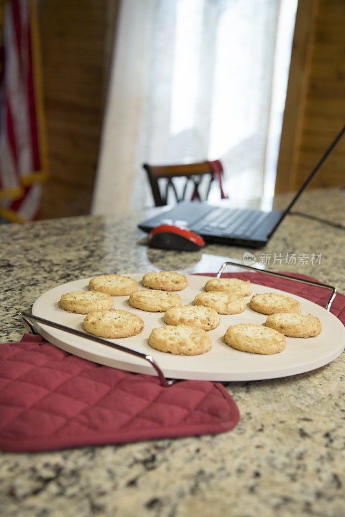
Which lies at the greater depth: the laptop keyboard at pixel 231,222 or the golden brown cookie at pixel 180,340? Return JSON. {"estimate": "laptop keyboard"}
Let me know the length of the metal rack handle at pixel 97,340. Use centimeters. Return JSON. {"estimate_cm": 19.5}
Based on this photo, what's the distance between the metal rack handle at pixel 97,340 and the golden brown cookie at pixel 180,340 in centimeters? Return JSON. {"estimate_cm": 10.0}
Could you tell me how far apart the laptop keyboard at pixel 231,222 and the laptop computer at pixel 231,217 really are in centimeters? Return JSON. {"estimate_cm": 4.3}
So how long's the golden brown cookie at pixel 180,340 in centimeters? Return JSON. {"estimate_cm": 7.5}
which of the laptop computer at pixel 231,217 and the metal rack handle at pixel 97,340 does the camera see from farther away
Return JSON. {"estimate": "laptop computer"}
